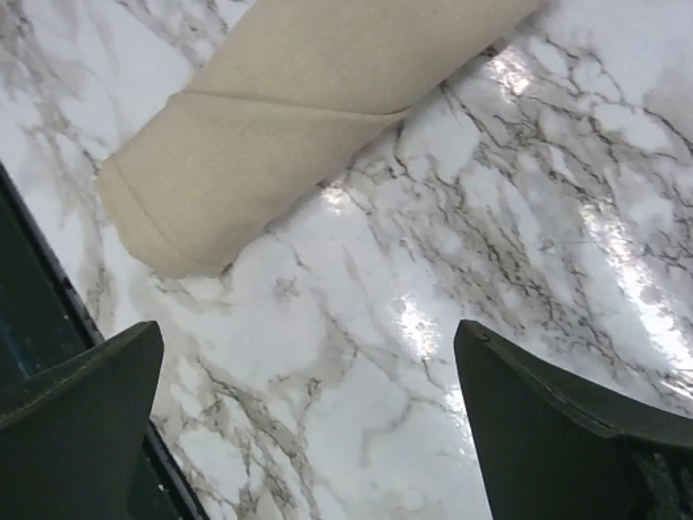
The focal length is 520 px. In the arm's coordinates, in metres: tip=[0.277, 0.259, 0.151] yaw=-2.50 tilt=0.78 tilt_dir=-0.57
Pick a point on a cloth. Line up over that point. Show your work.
Cloth: pixel (359, 28)
Where the gripper would land: (399, 263)
Error right in the picture ≈ -0.013 m
Error up in the picture ≈ 0.112 m
Picture right, in the arm's axes = (cos(yaw), sin(yaw)) = (cos(-2.50), sin(-2.50)) = (-0.801, -0.598)
Picture up, in the arm's axes = (-sin(yaw), cos(yaw)) = (0.598, -0.801)
Move = error right × picture right + error up × picture up = -0.013 × (-0.801, -0.598) + 0.112 × (0.598, -0.801) = (0.077, -0.082) m
New position = tip + move = (0.277, 0.259) + (0.077, -0.082) = (0.354, 0.177) m
Distance to move = √(0.077² + (-0.082)²) = 0.112 m
Lined up to begin with (within 0.02 m)? 0.112 ≥ 0.02, so no
